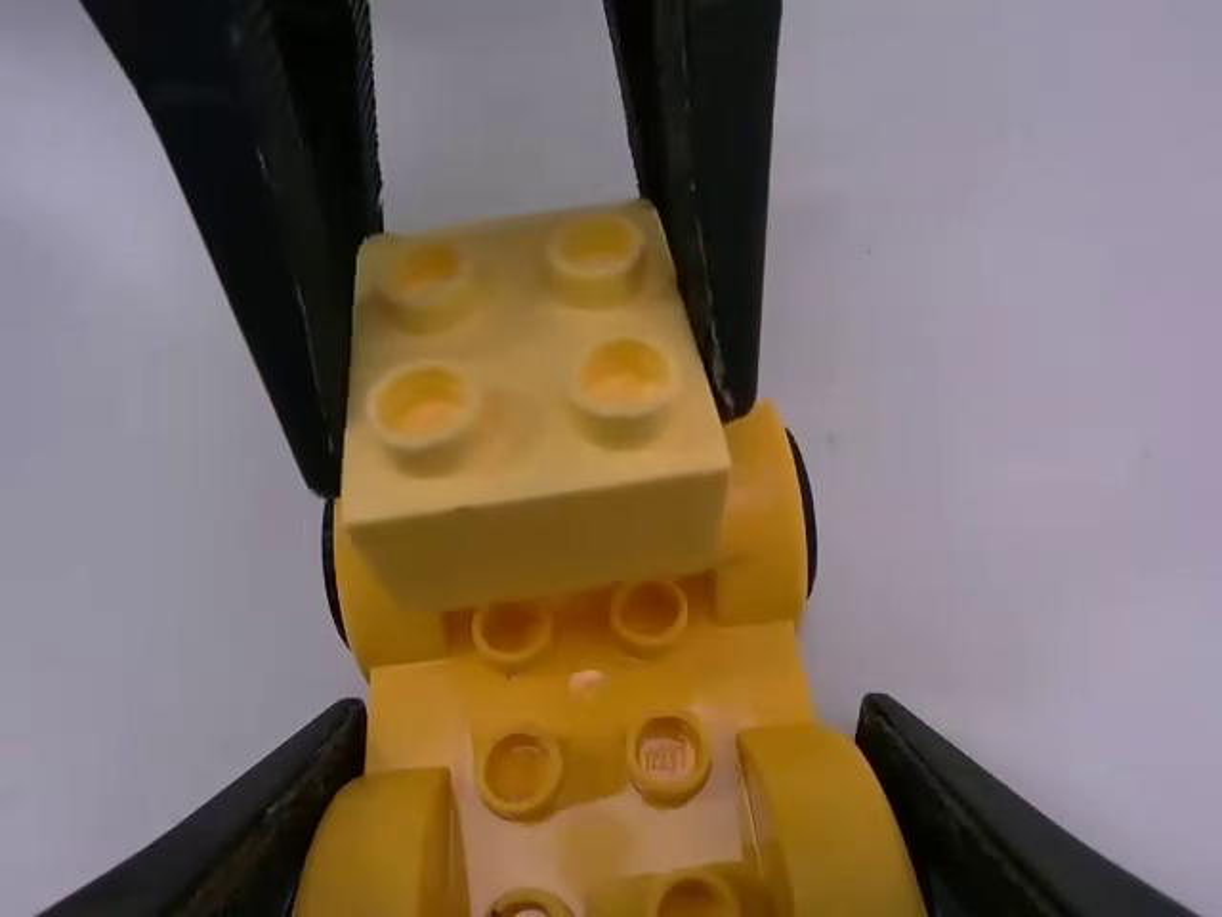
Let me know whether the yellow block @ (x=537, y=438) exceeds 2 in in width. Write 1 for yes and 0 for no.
0

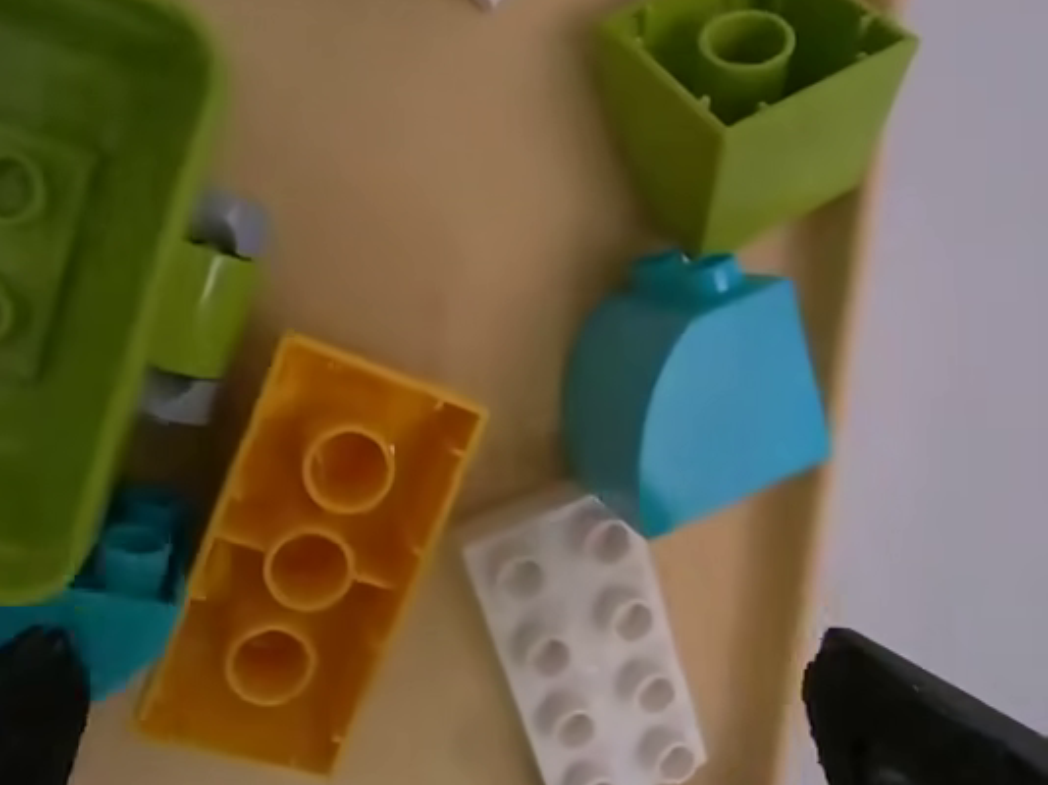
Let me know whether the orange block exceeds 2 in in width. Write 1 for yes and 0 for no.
0

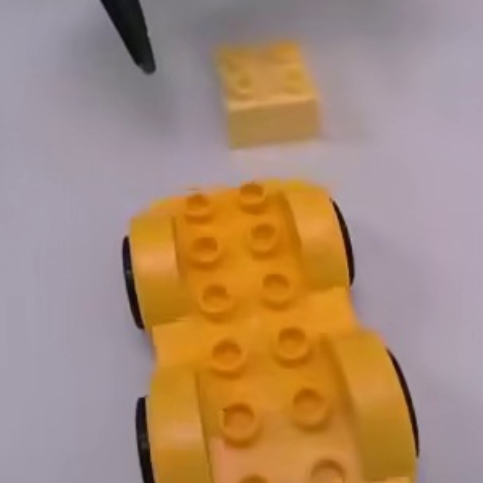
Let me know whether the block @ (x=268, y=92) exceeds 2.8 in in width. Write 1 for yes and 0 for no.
0

